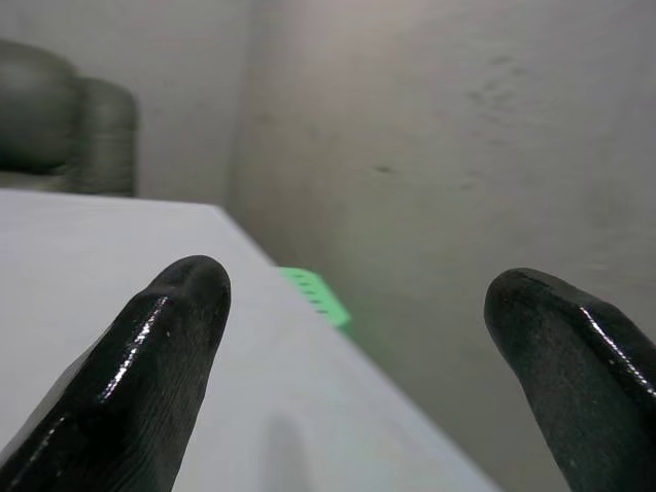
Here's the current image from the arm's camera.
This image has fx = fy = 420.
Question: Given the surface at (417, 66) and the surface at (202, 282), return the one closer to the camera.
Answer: The surface at (202, 282).

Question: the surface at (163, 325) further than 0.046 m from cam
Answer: Yes.

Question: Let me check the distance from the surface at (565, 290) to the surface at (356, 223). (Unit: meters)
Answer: 0.824 m.

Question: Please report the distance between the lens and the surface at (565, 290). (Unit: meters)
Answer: 0.079 m.

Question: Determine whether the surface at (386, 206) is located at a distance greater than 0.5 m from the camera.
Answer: Yes.

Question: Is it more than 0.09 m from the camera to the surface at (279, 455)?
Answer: Yes.

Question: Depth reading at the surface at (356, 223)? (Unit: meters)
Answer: 0.901 m.

